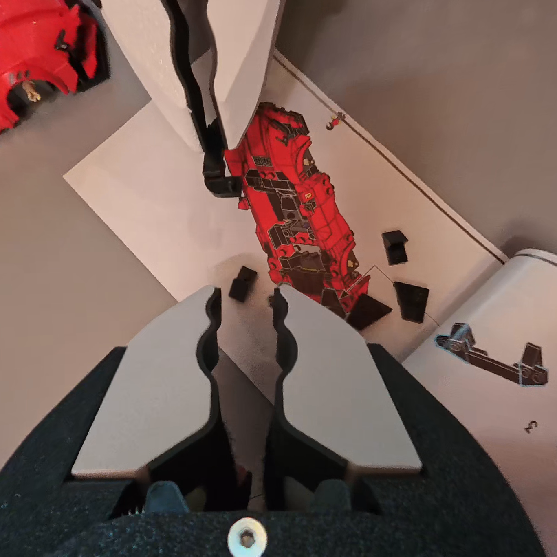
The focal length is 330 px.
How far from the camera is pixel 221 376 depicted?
0.150 meters

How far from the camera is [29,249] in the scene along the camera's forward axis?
157 mm

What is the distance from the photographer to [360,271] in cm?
16.3

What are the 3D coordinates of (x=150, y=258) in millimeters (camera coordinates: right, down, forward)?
(-65, -9, 160)

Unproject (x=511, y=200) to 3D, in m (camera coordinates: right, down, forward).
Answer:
(0.109, -0.035, 0.175)

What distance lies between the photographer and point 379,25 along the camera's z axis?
0.631 ft

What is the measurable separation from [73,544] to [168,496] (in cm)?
1.5

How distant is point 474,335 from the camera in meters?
0.138

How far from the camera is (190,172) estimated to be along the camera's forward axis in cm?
17.0

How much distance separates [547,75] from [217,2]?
16.9cm

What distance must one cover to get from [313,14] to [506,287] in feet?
0.550

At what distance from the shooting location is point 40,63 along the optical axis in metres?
0.153

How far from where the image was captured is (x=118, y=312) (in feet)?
0.502

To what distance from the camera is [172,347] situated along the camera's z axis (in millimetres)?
90

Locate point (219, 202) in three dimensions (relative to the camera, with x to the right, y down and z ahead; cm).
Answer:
(-3.2, -3.7, 16.8)

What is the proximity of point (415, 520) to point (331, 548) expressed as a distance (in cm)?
1.7

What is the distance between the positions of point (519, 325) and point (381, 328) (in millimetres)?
50
